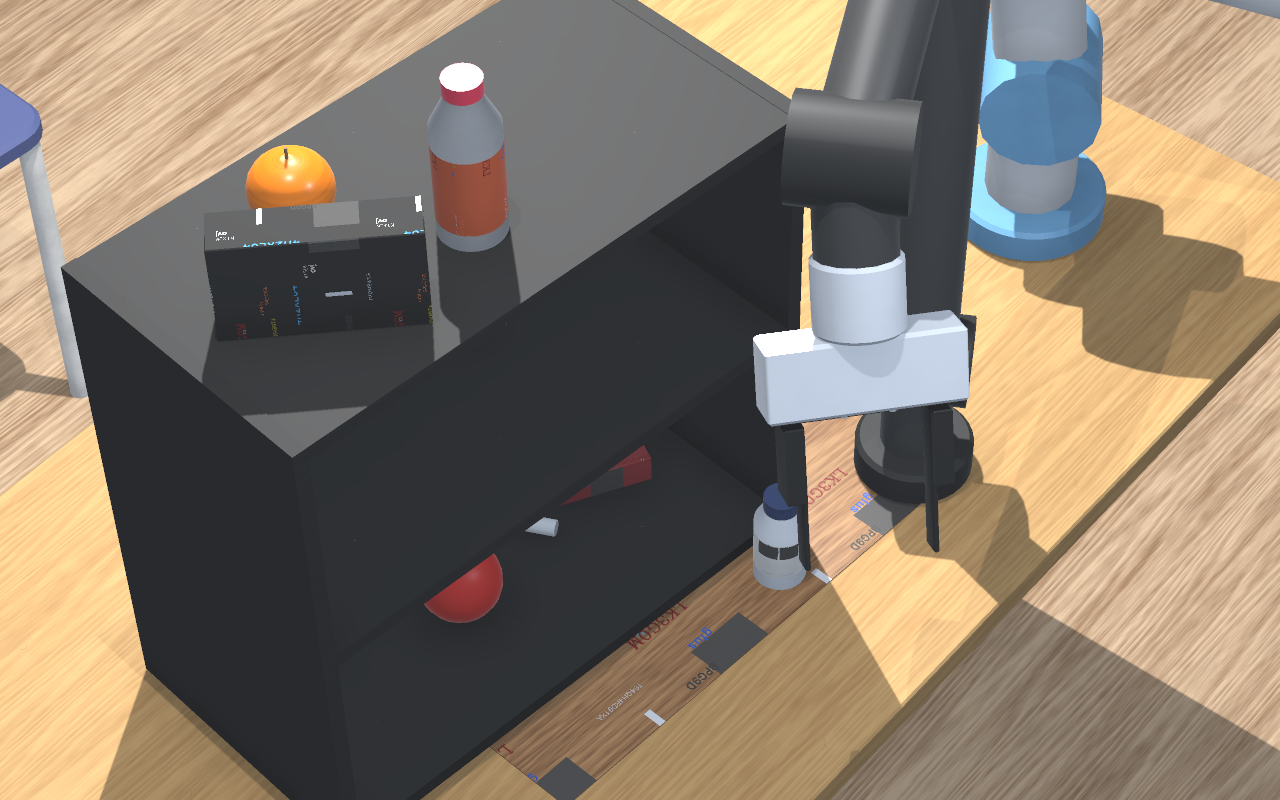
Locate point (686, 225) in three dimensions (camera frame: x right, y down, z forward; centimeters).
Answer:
(3.7, -14.0, 243.5)

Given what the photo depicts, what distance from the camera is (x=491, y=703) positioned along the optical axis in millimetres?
2431

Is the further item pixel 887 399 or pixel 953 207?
pixel 953 207

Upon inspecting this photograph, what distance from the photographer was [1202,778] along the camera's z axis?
3477mm

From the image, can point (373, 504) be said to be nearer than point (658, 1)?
Yes

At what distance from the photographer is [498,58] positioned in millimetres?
2295

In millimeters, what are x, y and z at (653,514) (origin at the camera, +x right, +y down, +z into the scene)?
(11, 97, 2566)

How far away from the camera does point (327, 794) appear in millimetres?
2314

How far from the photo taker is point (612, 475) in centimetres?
257.1

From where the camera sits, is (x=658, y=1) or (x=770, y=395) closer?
(x=770, y=395)

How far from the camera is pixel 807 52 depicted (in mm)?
2998

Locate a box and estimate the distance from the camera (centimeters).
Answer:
[318,268], 205.2 centimeters

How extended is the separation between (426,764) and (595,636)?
183 millimetres

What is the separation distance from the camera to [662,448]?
103.06 inches

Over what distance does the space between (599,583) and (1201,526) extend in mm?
1422

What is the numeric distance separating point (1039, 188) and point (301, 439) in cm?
96.4

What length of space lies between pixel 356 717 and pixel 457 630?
117 millimetres

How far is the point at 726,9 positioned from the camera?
304.5 centimetres
